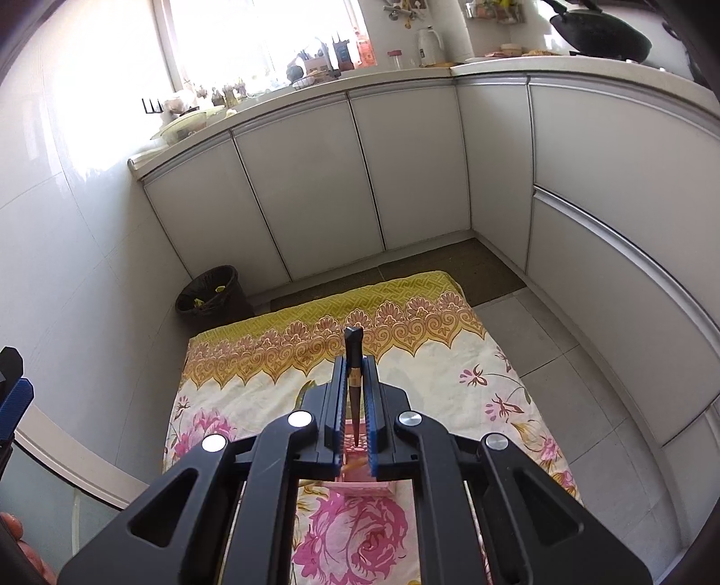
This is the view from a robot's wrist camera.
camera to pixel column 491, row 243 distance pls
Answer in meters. It's about 1.007 meters away.
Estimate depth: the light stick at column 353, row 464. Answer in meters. The light stick at column 353, row 464 sits about 0.252 meters away.
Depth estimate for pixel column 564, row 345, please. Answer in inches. The depth is 26.5 inches.
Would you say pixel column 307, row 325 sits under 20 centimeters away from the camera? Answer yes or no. No
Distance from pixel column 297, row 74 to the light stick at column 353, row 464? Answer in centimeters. It's about 157.0 centimeters.
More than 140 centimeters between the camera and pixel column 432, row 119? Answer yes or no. No
